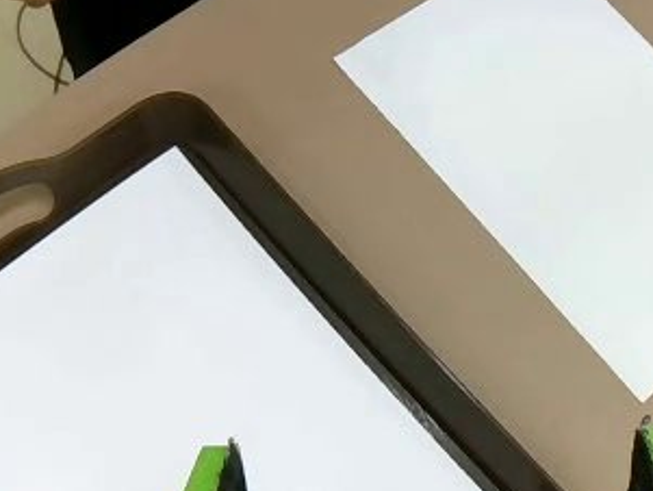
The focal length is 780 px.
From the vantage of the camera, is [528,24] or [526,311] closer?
[526,311]

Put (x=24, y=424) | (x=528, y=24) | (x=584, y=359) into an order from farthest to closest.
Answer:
(x=528, y=24), (x=584, y=359), (x=24, y=424)

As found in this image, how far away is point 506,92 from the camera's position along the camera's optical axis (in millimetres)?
511

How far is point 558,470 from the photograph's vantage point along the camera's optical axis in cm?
42.7

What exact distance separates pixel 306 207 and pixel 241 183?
1.64 inches

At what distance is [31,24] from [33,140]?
118.1 cm

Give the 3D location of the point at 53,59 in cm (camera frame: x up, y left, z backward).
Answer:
(36.5, 54.9, -146.8)

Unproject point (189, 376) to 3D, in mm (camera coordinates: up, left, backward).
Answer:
(-72, 76, -421)

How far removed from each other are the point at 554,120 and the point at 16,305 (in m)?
0.362

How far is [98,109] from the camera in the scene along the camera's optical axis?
1.540 ft

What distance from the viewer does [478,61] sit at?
0.517 metres

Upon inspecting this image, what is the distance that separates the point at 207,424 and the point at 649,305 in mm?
283

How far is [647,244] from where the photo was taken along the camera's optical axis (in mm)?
484

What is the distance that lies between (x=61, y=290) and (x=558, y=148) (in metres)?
0.326

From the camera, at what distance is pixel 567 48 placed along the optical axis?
0.532 meters

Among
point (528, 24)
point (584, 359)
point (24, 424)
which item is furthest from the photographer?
point (528, 24)

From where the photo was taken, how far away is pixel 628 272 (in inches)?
18.70

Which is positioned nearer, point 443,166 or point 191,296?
point 191,296

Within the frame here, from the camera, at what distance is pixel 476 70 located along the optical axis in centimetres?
51.4

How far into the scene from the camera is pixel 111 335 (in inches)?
16.69

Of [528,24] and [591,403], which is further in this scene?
[528,24]

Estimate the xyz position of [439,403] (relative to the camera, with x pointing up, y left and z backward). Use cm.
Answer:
(-8.7, -6.2, -42.3)

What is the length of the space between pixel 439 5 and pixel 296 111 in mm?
137
